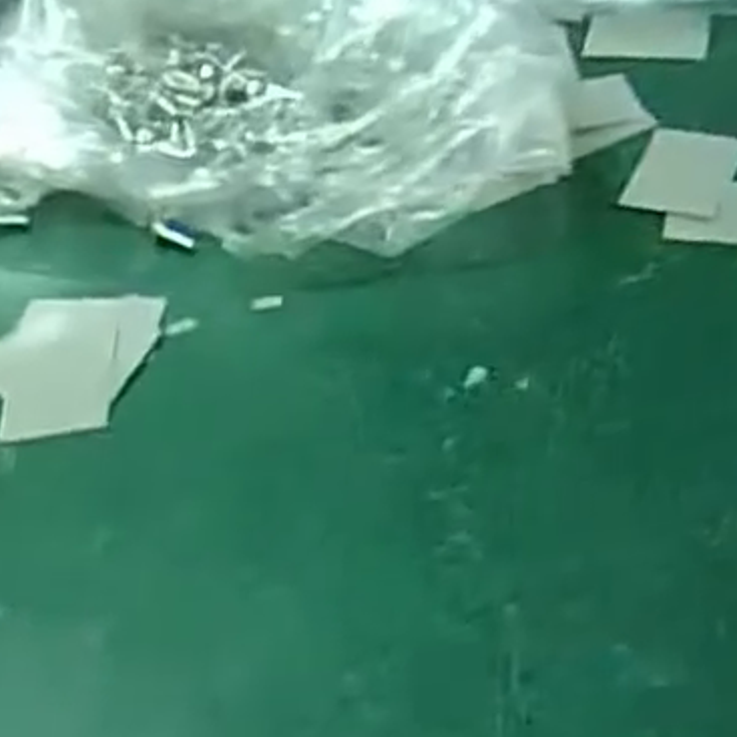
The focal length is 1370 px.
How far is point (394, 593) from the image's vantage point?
0.240 meters

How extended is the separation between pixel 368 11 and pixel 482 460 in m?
0.120

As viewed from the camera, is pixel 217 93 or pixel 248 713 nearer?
pixel 248 713

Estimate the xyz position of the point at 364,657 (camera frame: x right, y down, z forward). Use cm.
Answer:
(0.0, 4.7, 23.1)

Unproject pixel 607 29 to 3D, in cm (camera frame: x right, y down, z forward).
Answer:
(6.5, -9.2, 36.2)

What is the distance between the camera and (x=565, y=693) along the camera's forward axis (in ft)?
0.712

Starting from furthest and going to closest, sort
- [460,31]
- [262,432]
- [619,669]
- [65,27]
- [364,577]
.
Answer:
1. [65,27]
2. [460,31]
3. [262,432]
4. [364,577]
5. [619,669]

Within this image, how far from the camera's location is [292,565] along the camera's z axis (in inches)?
9.74

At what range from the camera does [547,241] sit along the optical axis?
0.299m

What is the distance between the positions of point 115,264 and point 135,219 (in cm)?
1.1

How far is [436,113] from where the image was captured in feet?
0.981

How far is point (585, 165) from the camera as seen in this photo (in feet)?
1.042

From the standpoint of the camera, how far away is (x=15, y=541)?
25.8 cm

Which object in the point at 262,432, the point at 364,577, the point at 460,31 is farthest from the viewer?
the point at 460,31

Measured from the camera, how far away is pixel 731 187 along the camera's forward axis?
304 mm

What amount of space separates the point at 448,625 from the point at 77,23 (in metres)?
0.191

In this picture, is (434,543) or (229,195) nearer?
(434,543)

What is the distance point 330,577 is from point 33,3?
185 mm

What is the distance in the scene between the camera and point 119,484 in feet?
0.870

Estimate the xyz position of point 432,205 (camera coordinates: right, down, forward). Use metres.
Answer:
(0.014, -0.036, 0.298)

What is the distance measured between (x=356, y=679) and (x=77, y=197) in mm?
150

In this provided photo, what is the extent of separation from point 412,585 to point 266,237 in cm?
9.8

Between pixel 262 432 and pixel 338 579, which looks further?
pixel 262 432
